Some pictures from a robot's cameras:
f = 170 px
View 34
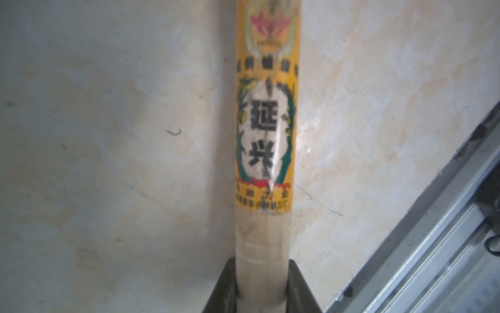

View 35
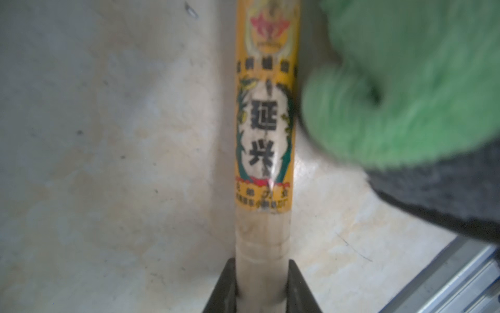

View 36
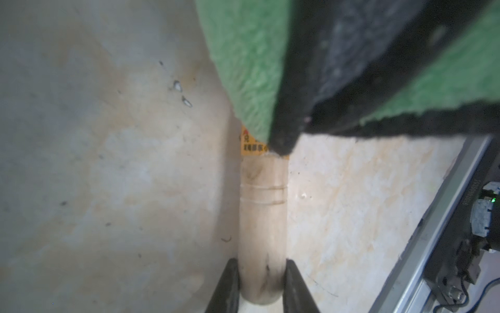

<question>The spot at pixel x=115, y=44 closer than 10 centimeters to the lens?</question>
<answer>yes</answer>
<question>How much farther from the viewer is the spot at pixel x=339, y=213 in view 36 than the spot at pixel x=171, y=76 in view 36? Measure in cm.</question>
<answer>That's about 4.8 centimeters.</answer>
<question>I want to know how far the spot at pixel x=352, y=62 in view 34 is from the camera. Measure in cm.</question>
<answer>I'd estimate 8.2 centimeters.</answer>
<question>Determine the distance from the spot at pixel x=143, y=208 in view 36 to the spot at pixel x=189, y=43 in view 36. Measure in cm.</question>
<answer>The distance is about 7.1 centimeters.</answer>
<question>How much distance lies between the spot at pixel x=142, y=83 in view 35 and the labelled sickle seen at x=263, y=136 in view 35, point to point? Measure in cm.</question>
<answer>That's roughly 4.9 centimeters.</answer>
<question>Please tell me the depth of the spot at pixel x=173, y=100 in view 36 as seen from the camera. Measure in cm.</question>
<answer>That's 7.7 centimeters.</answer>
